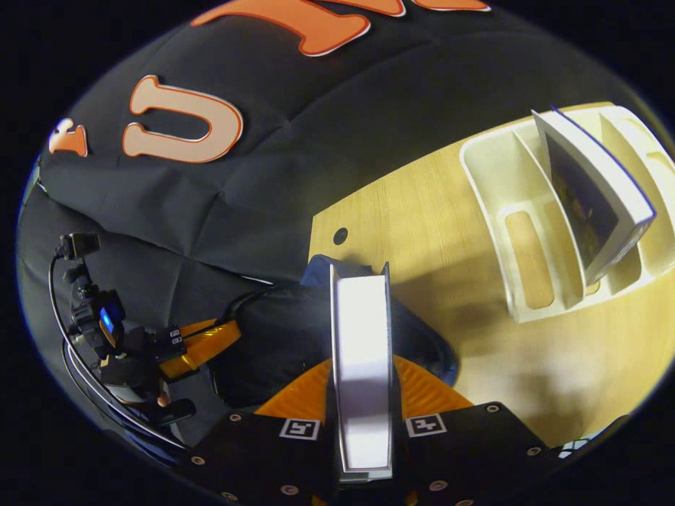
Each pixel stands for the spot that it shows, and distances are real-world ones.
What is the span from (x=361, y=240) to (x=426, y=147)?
0.326 meters

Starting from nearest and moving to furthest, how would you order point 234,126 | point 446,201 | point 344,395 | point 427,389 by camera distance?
point 427,389
point 344,395
point 234,126
point 446,201

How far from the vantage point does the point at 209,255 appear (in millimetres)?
741

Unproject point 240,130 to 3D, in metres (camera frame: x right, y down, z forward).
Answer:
(-0.200, -0.280, 0.377)

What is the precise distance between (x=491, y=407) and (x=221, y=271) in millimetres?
922

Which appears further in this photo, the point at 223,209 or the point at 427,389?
the point at 223,209

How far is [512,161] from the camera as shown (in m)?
0.234

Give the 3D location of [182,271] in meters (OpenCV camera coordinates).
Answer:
(-0.582, 0.073, 0.723)

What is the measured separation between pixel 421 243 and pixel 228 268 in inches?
26.96

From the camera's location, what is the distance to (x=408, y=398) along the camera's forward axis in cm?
8.4

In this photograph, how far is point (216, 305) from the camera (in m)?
0.836

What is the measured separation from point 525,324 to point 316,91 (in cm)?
56.9

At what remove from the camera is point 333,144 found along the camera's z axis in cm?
46.2

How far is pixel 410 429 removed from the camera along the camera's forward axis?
0.186 ft

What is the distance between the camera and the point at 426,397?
8.2 centimetres

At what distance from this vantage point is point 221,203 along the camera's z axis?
638mm

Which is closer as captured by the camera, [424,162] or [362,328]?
[362,328]

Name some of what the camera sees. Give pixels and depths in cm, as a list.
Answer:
- white bookshelf [511,189]: 28.8 cm
- white book [361,355]: 12.5 cm
